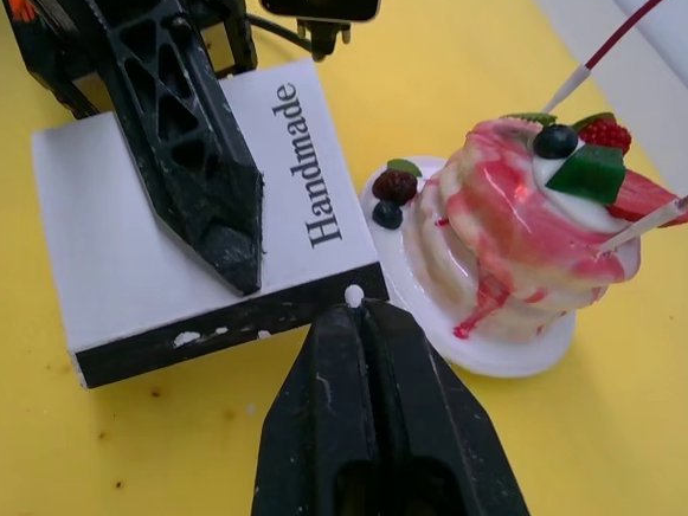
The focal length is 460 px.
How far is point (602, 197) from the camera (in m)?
0.159
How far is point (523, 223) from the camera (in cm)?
16.2
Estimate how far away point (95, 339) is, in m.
0.113
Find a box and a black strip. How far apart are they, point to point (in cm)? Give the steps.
Box: pixel (146, 308), depth ≈ 11.5 cm
Black strip: pixel (285, 310), depth ≈ 11.9 cm
Gap across the image ≈ 3.5 cm
Depth gap = 11.9 - 11.5 = 0.4 cm
Straight-line distance = √(gap across the image² + depth gap²) = √(3.5² + 0.4²) = 3.5 cm
